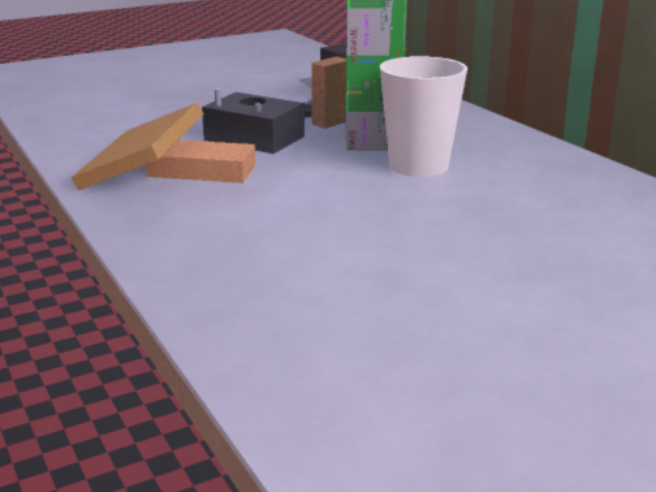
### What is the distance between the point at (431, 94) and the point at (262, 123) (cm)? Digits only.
21

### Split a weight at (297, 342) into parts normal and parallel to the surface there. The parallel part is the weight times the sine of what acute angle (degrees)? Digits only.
0

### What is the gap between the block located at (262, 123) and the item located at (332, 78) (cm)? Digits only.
4

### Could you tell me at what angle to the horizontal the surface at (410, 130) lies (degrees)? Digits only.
83

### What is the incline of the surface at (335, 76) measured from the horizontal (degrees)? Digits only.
90

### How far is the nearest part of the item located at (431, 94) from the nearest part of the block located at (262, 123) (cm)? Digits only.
12

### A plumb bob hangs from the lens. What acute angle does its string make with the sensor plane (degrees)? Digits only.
26

